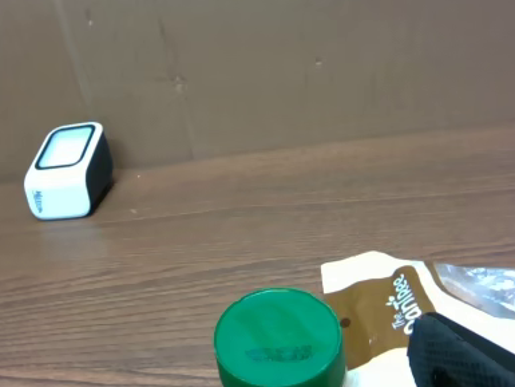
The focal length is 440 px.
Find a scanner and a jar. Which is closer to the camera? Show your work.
Scanner: pixel (68, 172), depth ≈ 54.5 cm
Jar: pixel (278, 338), depth ≈ 21.8 cm
Compare the depths: 21.8 < 54.5
Closer: jar
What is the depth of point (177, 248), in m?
0.455
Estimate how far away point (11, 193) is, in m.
0.684
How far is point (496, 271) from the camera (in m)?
0.286
